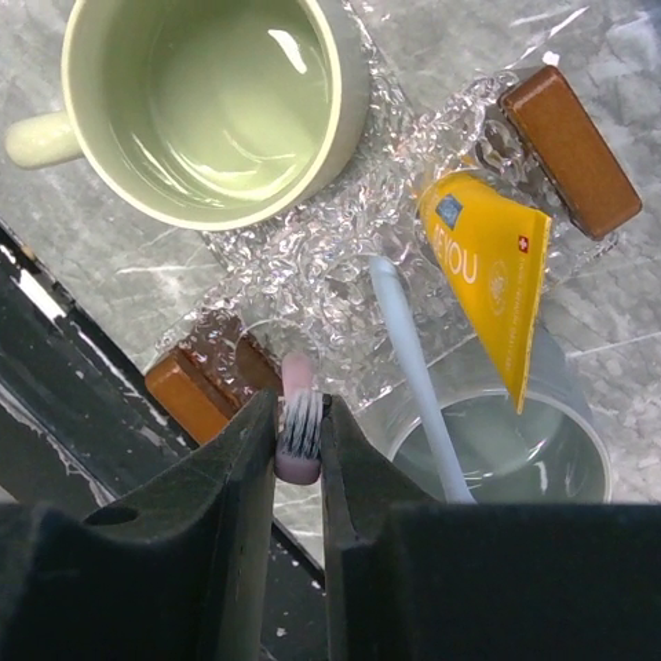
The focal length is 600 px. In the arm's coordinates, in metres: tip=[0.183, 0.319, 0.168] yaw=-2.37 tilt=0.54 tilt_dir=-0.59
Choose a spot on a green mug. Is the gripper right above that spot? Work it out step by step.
Green mug: pixel (218, 86)
Where the gripper would land: (349, 259)
Offset right in the picture ≈ -0.061 m
Offset up in the picture ≈ 0.080 m
Picture right, in the arm's axes = (cos(yaw), sin(yaw)) = (cos(-2.37), sin(-2.37)) = (-0.717, -0.697)
Picture up, in the arm's axes = (-sin(yaw), cos(yaw)) = (0.697, -0.717)
Move = offset right × picture right + offset up × picture up = -0.061 × (-0.717, -0.697) + 0.080 × (0.697, -0.717) = (0.099, -0.015) m
Target = tip + move = (0.183, 0.319) + (0.099, -0.015) = (0.282, 0.304) m
Length of the move = √(0.099² + (-0.015)²) = 0.100 m
Lined up (within 0.02 m)? 0.100 ≥ 0.02, so no
